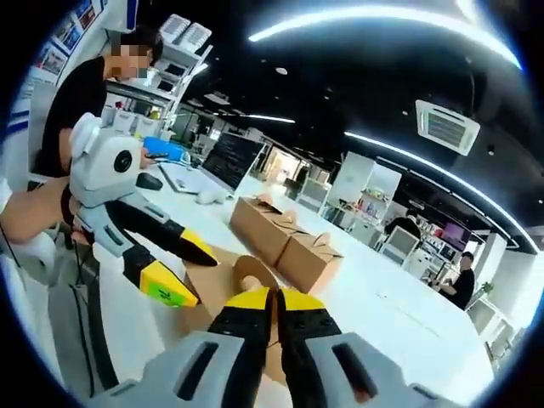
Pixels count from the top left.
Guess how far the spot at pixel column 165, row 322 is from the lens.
5.6 in.
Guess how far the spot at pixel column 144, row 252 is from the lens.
4.0 in.
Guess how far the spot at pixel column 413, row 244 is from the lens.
77.3 in.
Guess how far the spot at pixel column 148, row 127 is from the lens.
60.2 in.
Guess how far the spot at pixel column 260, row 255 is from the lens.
15.7 in.
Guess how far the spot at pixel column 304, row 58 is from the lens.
81.6 in.
